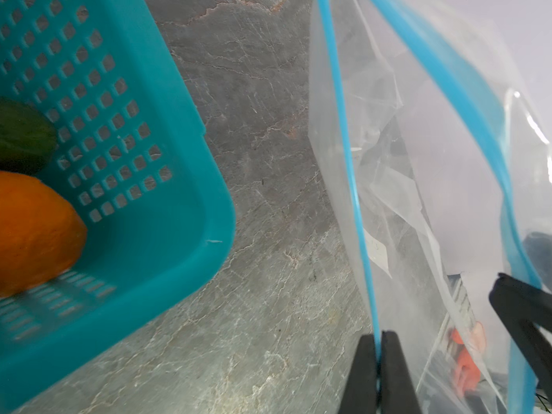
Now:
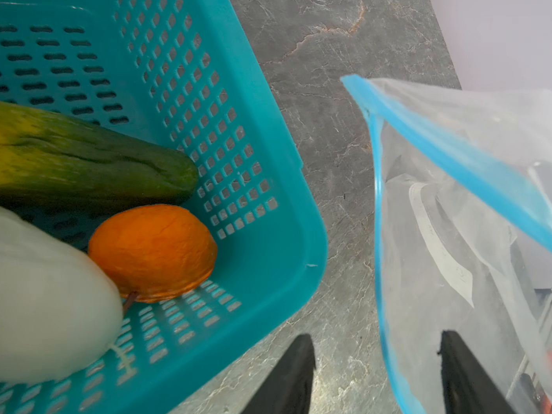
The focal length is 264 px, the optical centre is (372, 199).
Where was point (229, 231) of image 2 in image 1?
[106, 211]
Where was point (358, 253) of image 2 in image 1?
[278, 242]
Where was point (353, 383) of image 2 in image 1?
[270, 379]
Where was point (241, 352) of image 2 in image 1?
[113, 342]
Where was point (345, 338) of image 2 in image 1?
[261, 333]
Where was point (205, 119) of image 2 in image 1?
[68, 67]
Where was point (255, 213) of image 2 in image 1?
[142, 187]
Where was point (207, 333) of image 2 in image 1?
[59, 324]
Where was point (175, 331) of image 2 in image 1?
[11, 328]
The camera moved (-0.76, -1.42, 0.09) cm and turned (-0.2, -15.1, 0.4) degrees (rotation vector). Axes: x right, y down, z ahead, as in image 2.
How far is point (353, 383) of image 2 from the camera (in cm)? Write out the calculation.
In image 1: (270, 379)
Lens distortion: small, but non-square pixels can throw off triangulation
Depth by eye ≈ 25.4 cm
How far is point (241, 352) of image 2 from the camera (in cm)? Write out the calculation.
In image 1: (113, 342)
Lens distortion: small, but non-square pixels can throw off triangulation
Depth by eye ≈ 11.4 cm
